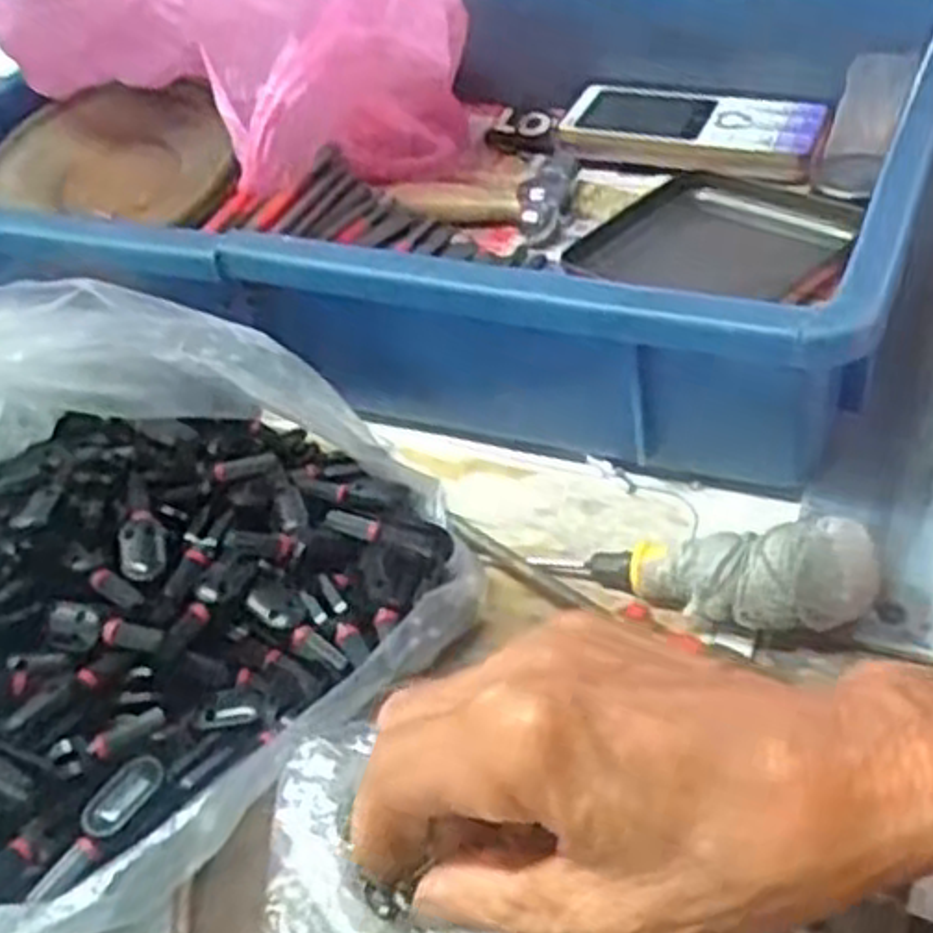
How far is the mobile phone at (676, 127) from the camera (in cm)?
56.8
